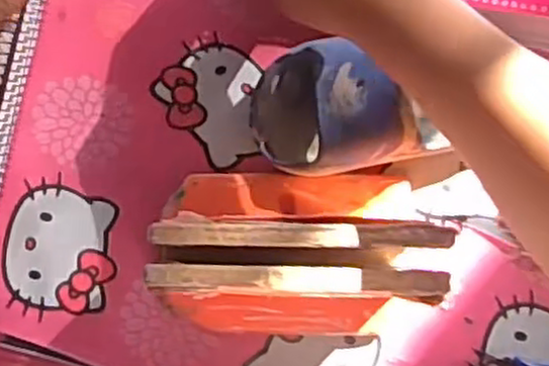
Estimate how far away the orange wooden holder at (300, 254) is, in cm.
43.6
